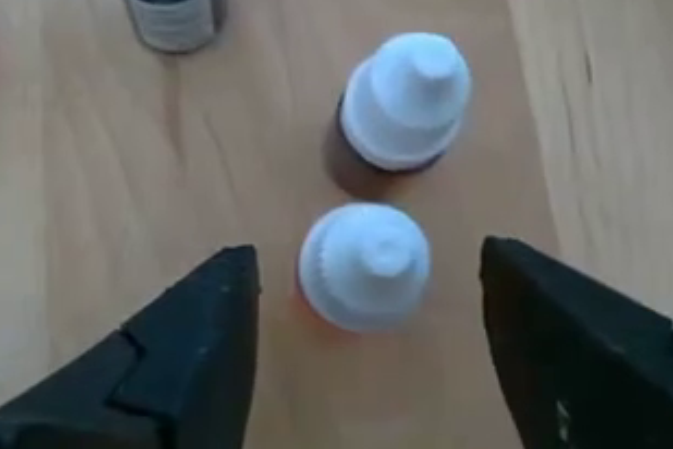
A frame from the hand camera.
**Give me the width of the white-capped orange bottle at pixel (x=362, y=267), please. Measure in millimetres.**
22 mm

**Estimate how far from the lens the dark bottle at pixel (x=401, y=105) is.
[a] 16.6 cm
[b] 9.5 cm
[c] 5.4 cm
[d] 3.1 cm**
b

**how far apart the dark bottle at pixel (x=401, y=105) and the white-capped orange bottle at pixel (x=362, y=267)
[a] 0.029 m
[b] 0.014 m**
a

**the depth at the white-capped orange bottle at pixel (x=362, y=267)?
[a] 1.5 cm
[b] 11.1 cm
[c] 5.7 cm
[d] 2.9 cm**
b

